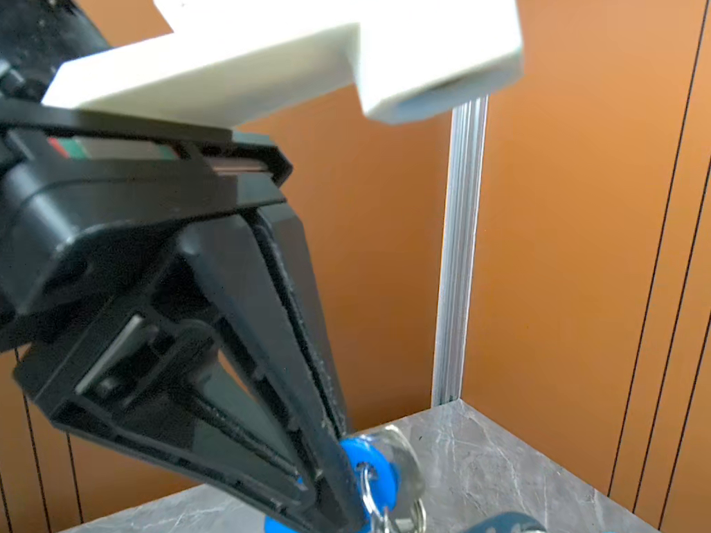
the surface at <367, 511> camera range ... 11.6 cm
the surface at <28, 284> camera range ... 7.7 cm
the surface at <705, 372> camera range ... 52.8 cm
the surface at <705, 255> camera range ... 52.3 cm
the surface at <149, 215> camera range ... 9.0 cm
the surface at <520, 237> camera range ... 75.9 cm
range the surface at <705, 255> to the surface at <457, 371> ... 48.2 cm
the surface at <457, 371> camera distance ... 90.4 cm
